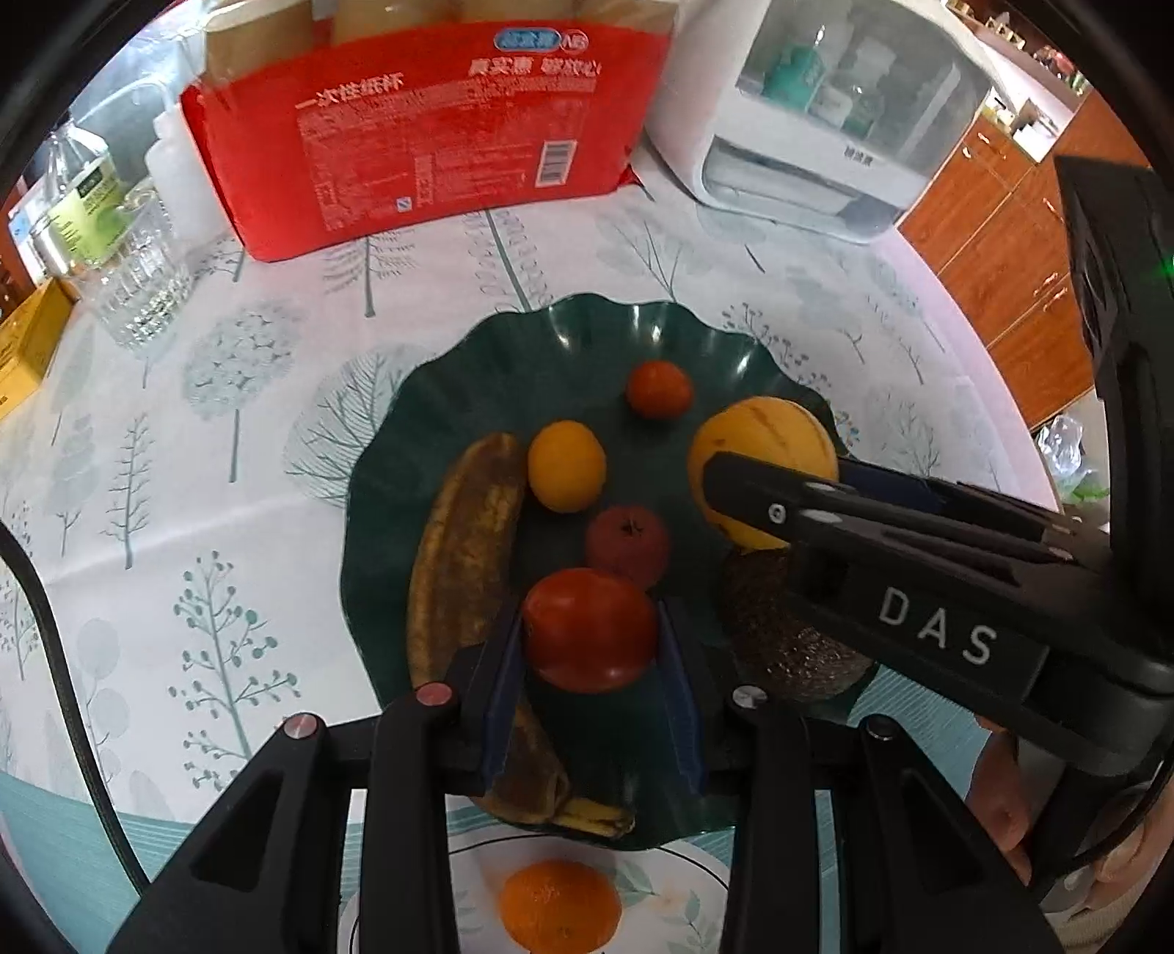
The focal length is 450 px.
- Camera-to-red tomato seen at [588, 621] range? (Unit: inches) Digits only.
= 4.1
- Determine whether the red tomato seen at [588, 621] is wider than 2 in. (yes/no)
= no
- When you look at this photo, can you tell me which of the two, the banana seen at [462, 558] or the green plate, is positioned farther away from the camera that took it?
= green plate
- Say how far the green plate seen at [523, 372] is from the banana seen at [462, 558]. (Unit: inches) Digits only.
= 3.7
